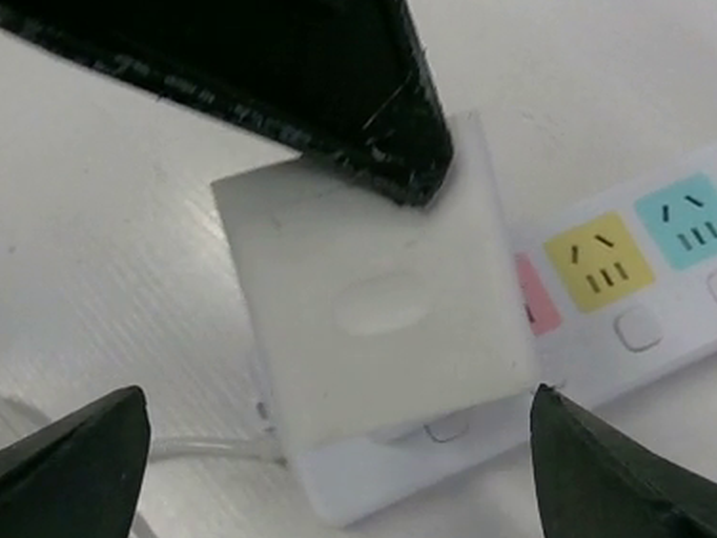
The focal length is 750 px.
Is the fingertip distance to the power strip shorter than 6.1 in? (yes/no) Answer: No
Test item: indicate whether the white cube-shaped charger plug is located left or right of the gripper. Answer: right
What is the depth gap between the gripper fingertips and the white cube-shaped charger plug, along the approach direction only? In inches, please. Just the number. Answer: 0.4
